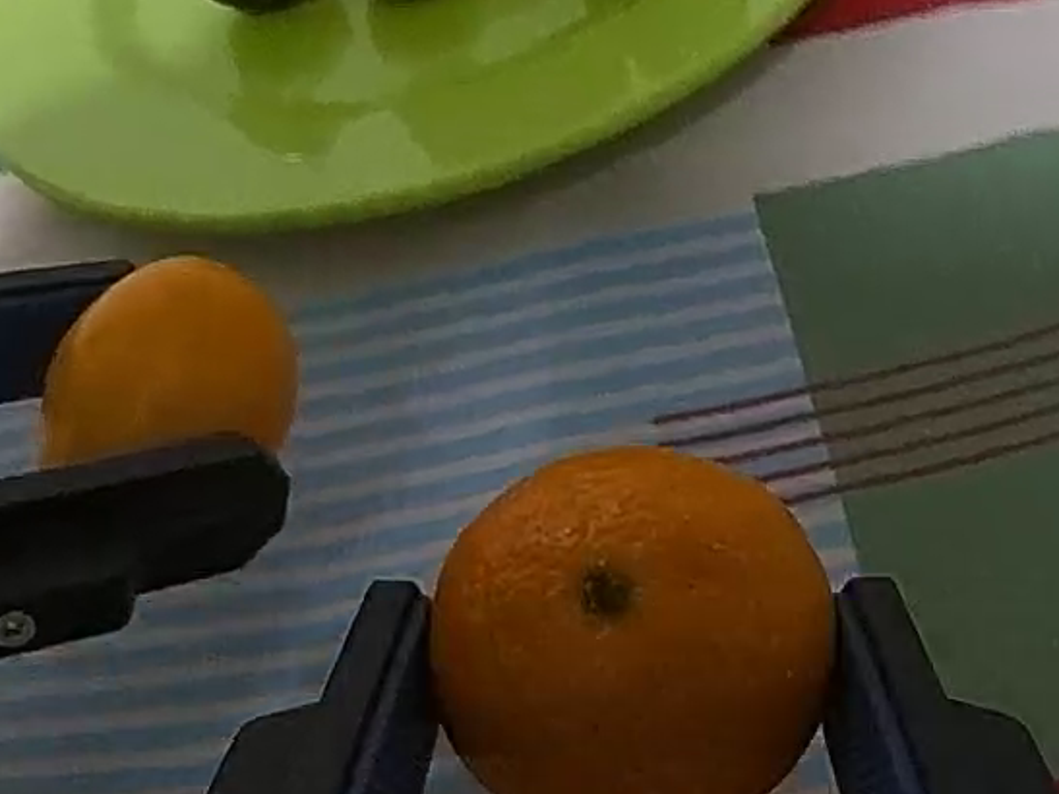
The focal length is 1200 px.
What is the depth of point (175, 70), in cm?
24.6
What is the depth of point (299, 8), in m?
0.25
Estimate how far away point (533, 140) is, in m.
0.20
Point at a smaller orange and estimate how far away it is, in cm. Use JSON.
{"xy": [186, 343], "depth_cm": 13.7}
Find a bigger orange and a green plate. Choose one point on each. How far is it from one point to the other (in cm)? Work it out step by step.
Bigger orange: at (628, 622), depth ≈ 10.3 cm
Green plate: at (132, 99), depth ≈ 23.4 cm
Gap across the image ≈ 12.6 cm
Depth gap = 23.4 − 10.3 = 13.1 cm
Distance = √(gap across the image² + depth gap²) = √(12.6² + 13.1²) = 18.2 cm
